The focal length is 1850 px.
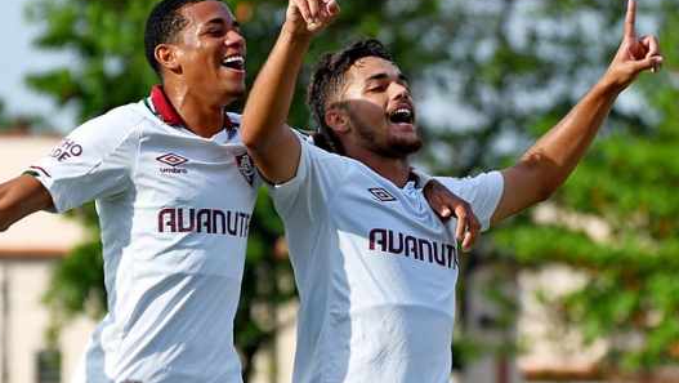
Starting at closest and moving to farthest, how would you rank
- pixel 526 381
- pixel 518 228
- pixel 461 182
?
pixel 461 182
pixel 518 228
pixel 526 381

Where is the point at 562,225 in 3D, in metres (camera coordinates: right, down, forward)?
(3.97, 0.60, 32.95)

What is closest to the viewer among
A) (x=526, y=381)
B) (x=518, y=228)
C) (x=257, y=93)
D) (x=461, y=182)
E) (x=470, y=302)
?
(x=257, y=93)

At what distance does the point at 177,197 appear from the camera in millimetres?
6428

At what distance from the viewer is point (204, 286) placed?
251 inches

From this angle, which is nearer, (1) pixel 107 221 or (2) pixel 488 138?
(1) pixel 107 221

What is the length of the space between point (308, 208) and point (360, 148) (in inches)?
14.0

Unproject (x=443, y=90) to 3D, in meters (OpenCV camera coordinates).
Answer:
(2.14, -2.07, 38.02)

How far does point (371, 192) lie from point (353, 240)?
190 mm

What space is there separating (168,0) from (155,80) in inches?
892

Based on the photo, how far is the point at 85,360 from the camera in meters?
6.54

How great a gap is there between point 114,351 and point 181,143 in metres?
0.76

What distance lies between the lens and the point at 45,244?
1919 inches

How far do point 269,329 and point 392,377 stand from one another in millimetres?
27987

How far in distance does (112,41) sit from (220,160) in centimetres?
2461

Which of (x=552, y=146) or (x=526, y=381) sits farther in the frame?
(x=526, y=381)

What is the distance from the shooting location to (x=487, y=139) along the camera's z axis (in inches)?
1501

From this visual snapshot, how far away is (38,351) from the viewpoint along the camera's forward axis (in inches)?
1922

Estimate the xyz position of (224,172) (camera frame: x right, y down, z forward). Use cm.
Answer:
(-40, -7, 651)

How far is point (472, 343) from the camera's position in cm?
3609

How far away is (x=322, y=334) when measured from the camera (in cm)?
625

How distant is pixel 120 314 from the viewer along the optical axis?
6424 mm

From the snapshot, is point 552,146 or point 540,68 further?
point 540,68
